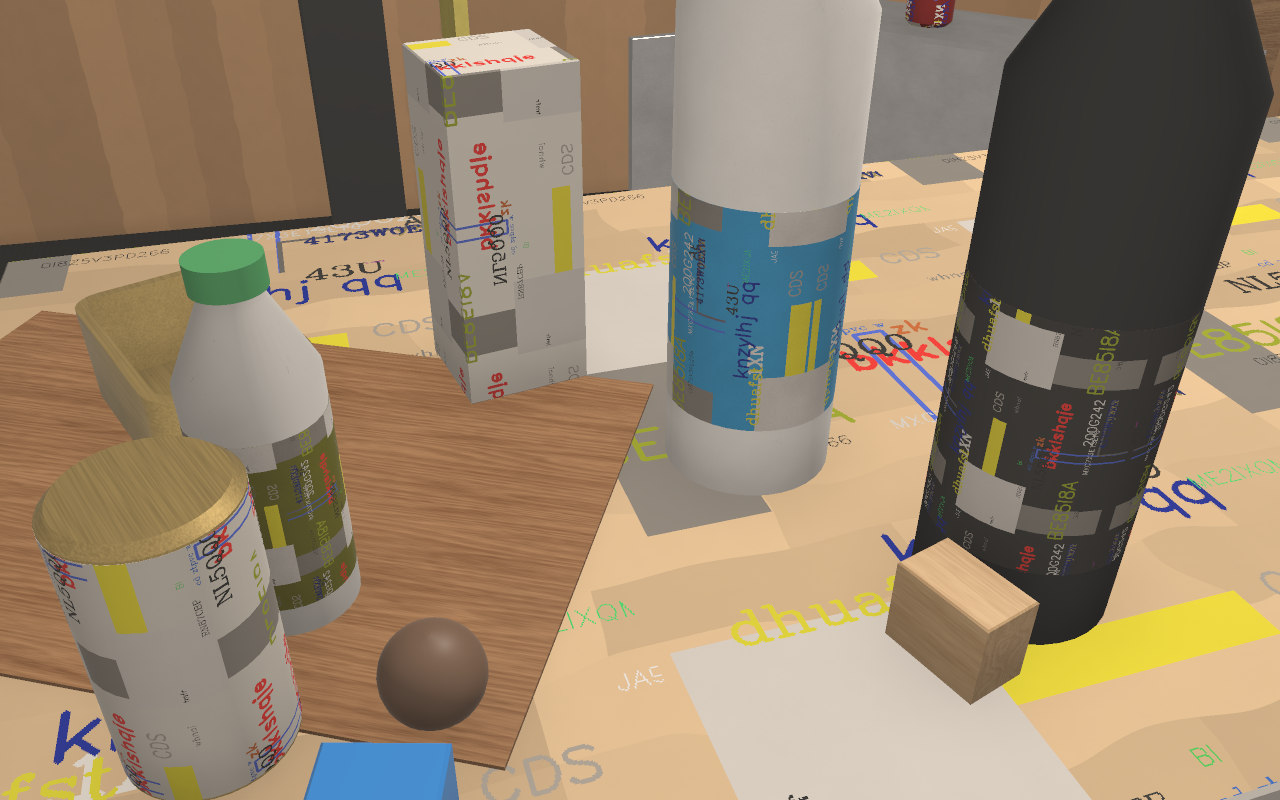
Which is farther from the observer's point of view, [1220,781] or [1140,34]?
[1220,781]

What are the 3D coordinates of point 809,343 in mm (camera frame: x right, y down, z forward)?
(80, -27, 512)

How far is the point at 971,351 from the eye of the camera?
42.5 centimetres

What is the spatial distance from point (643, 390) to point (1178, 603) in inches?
11.74

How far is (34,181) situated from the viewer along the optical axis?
290.8cm

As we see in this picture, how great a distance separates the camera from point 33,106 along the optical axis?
9.221 ft

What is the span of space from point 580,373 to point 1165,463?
32.8 cm

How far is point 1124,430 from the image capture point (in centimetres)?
40.8

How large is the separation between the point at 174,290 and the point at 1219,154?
1.778ft

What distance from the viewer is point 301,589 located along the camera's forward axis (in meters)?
0.46

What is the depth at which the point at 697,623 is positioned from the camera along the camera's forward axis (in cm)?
47.7

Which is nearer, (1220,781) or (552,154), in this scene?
(1220,781)

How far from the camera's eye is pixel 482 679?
41.3cm

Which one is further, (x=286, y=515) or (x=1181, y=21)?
(x=286, y=515)

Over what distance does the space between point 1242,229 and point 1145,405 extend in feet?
1.76

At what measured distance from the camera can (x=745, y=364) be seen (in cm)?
51.3

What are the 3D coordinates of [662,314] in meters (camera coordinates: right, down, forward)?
(0.015, -0.057, 0.718)
